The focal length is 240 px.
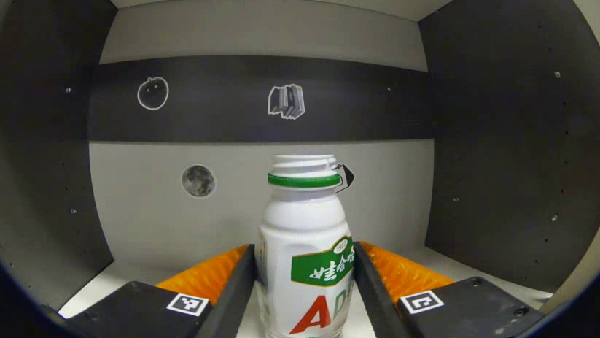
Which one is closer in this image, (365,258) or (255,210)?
(365,258)

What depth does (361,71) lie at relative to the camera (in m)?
0.271

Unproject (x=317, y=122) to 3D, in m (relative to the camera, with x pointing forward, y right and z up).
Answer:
(0.271, 0.021, 0.063)

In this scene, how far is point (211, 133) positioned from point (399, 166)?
0.820 ft

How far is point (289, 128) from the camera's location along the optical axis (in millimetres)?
266

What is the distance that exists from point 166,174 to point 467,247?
0.405 m

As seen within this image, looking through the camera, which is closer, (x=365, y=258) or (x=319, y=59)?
(x=365, y=258)

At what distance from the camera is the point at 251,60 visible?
0.243m

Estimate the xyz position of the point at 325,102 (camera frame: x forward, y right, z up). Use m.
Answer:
(0.268, 0.031, 0.090)

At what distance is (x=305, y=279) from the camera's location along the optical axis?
11.0 centimetres

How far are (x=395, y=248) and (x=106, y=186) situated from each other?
0.428m

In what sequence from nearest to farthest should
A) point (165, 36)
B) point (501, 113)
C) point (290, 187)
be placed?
point (290, 187) → point (501, 113) → point (165, 36)

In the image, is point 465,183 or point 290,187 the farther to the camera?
point 465,183

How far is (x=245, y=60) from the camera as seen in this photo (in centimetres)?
24.1

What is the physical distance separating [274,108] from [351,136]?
0.338ft

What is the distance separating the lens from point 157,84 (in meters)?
0.224

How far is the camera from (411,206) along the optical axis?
323 millimetres

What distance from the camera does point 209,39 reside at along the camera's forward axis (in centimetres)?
22.8

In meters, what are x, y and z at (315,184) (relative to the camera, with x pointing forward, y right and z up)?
(0.110, 0.007, -0.008)

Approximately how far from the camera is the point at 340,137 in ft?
0.917

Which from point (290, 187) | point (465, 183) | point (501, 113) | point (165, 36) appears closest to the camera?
point (290, 187)

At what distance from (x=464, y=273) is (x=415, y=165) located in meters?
0.203

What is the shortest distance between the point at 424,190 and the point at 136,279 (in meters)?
0.450
